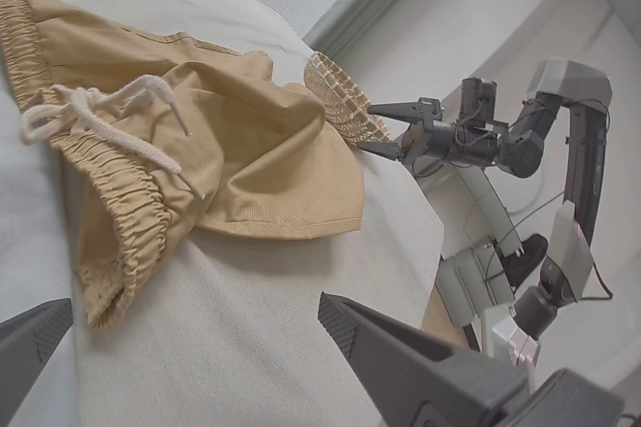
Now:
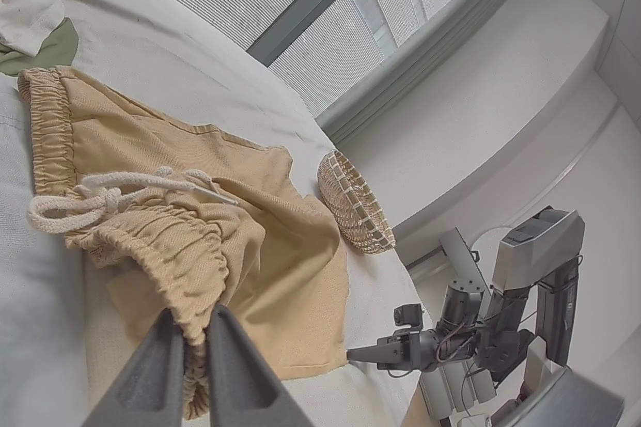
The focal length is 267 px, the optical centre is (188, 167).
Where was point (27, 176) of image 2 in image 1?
[1, 80]
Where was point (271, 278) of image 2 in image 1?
[259, 155]
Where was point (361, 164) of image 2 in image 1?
[355, 75]
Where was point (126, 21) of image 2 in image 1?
out of view
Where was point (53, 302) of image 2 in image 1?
[31, 177]
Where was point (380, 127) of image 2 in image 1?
[371, 41]
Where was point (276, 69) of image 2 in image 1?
out of view
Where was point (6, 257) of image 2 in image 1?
out of view
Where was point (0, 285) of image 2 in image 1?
out of view
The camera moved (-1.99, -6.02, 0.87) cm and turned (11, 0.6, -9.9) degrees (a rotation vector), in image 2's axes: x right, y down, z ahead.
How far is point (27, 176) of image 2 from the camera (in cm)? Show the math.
Match in image 1: (1, 80)
Lens distortion: too large to triangulate
Estimated depth ≈ 16.2 cm
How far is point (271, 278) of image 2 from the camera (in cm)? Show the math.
Match in image 1: (259, 155)
Lens distortion: too large to triangulate
Estimated depth ≈ 22.5 cm
